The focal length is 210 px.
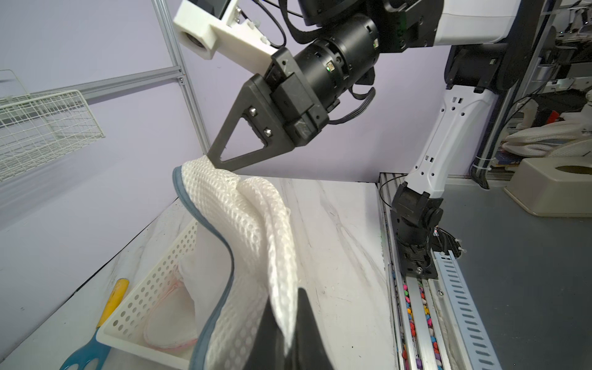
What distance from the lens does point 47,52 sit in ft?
1.362

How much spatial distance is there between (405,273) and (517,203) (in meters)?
0.438

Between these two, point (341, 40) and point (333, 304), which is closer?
point (341, 40)

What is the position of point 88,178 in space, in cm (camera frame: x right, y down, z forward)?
(-51.4, -1.5, 50.0)

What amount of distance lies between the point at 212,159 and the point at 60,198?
1.748ft

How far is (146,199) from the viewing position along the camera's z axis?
651 mm

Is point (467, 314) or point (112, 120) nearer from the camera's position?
point (467, 314)

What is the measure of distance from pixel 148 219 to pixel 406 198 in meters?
0.748

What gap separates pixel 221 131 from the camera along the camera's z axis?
18.1 cm

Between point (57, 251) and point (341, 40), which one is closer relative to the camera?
point (341, 40)

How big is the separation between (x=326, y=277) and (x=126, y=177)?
0.611 meters

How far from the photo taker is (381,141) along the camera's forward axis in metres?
0.736

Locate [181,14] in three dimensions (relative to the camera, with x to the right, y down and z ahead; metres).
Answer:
(-0.089, -0.124, 0.157)

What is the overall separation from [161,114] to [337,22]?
704 mm

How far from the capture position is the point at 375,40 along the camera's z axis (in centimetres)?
20.5

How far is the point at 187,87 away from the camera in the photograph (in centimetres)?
76.6

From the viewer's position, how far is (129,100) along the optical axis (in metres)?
0.585

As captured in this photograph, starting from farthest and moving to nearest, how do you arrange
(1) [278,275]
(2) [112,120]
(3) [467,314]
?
1. (2) [112,120]
2. (3) [467,314]
3. (1) [278,275]

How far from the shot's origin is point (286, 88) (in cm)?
15.5

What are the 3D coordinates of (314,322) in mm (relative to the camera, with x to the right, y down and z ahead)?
(6, 45, 74)

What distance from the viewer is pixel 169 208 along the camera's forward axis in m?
0.725

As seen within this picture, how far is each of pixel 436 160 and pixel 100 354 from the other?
70.7cm

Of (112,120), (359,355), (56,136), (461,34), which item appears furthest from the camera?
(112,120)
